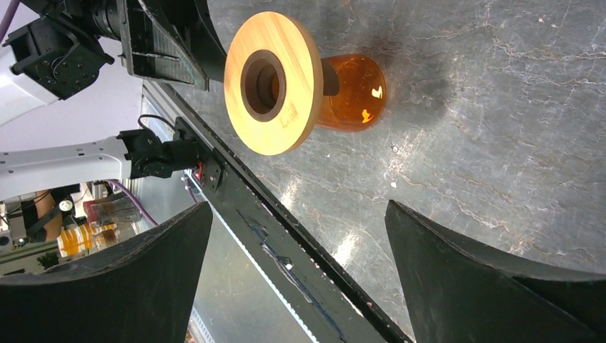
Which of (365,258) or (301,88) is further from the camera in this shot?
(365,258)

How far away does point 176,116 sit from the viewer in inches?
27.96

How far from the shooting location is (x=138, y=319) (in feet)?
0.277

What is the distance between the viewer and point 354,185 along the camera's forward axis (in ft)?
1.291

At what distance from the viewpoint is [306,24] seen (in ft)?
1.316

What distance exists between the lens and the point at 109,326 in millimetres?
71

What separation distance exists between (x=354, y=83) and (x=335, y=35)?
0.091m

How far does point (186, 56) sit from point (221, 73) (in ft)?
0.157

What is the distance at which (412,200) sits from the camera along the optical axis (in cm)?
34.1

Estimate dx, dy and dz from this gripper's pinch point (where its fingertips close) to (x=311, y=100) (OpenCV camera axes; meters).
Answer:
(0.009, -0.072, 0.083)

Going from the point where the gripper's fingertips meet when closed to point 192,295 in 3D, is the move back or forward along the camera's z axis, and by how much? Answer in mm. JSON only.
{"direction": "back", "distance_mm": 24}

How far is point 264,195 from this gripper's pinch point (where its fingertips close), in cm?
38.9

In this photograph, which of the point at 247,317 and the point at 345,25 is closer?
the point at 345,25

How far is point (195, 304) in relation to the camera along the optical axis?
81.6 centimetres

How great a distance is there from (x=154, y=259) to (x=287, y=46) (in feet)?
0.642

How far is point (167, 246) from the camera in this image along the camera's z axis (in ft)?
0.332

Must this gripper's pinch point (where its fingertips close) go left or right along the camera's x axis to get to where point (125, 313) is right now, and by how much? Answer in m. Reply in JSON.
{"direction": "left", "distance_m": 0.043}

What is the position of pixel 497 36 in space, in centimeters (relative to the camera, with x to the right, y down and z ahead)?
(16.7, -11.6, 26.1)

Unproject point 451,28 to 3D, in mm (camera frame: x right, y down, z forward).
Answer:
(140, -134, 284)

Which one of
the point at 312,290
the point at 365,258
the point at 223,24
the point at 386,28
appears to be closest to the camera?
the point at 386,28

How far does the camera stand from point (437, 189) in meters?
0.320

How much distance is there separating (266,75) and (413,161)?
17.9 cm

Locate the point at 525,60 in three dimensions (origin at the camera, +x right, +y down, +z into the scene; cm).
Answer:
(18.4, -9.2, 25.1)

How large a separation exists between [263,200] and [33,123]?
0.603 m

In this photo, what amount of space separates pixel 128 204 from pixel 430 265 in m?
1.067

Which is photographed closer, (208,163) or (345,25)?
(345,25)

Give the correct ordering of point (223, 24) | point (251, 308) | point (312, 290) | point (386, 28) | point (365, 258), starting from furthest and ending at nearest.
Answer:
point (251, 308) > point (223, 24) > point (312, 290) > point (365, 258) > point (386, 28)
